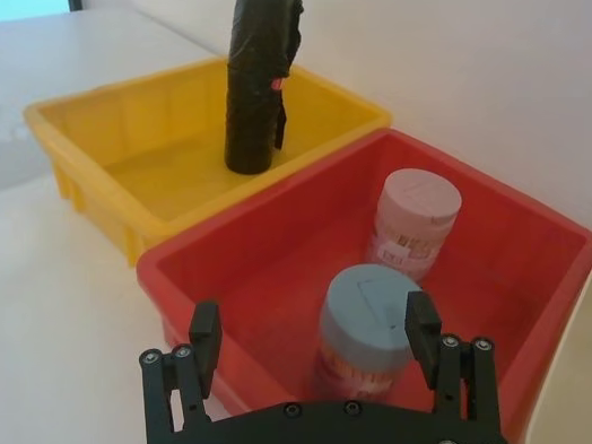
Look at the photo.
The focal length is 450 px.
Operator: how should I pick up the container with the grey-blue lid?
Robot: Grip it gently around the sides and lift straight up so it clears the bin walls.
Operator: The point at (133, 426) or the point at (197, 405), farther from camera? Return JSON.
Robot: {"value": "point at (133, 426)"}
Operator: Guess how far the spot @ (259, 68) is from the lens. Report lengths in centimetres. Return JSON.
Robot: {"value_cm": 33.6}
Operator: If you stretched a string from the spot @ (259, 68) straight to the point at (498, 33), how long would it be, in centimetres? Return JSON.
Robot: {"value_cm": 20.2}
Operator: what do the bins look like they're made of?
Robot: Hard plastic
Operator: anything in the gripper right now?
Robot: Nothing, the jaws are open and empty
